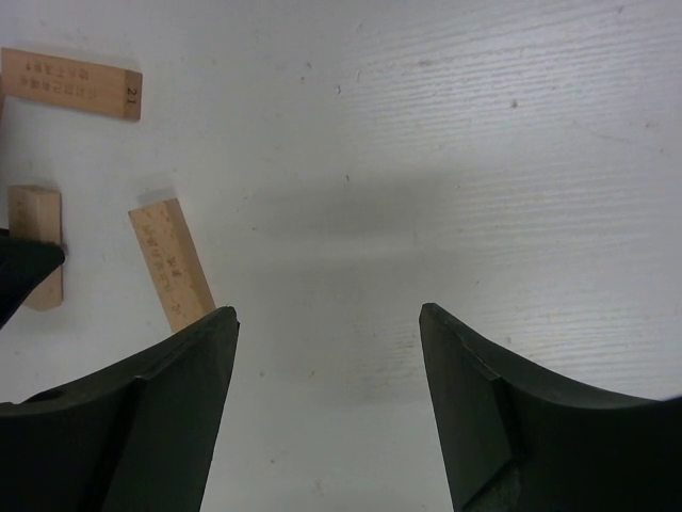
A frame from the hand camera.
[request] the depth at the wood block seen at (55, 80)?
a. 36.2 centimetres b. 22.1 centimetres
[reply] b.
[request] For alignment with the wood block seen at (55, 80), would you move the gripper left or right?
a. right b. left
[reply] b.
